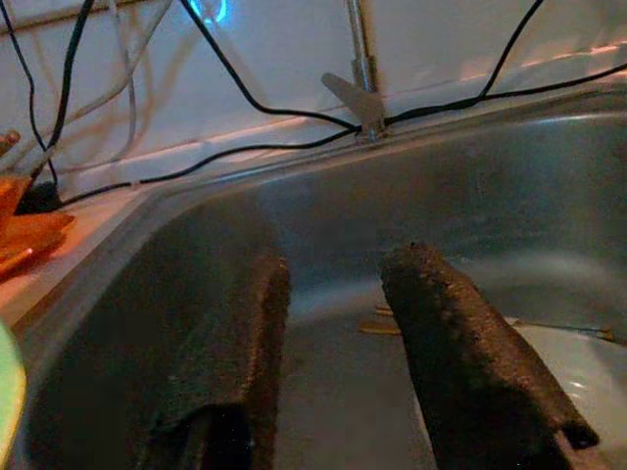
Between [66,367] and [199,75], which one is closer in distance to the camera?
[66,367]

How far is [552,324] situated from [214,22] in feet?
1.60

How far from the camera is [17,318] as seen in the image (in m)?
0.23

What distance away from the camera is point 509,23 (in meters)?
0.47

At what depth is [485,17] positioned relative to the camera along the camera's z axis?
46.5 centimetres

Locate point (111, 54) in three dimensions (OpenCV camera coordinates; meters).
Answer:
(-0.229, -0.200, 0.438)

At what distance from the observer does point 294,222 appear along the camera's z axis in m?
0.43

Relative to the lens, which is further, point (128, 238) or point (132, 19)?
point (132, 19)

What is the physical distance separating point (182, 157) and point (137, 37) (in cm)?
14.0

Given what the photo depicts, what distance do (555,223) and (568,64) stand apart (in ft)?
0.72

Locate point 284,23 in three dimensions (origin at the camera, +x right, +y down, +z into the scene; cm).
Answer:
(-3.3, -24.0, 44.7)

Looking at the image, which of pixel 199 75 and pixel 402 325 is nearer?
pixel 402 325

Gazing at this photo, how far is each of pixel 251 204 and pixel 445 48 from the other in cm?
30.8

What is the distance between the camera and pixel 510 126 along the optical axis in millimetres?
408

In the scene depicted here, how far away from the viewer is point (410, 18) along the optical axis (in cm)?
46.1

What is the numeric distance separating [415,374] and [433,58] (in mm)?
488

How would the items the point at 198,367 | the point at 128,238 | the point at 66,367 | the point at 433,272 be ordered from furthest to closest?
1. the point at 128,238
2. the point at 66,367
3. the point at 433,272
4. the point at 198,367

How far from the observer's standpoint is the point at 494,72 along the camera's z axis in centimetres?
46.8

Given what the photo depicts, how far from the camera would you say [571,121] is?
0.39m

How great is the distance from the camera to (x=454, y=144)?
0.42m

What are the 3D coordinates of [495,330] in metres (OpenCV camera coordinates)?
(0.031, 0.017, 0.065)

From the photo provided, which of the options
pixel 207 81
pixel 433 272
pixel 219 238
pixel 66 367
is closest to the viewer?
pixel 433 272

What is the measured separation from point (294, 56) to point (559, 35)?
333mm
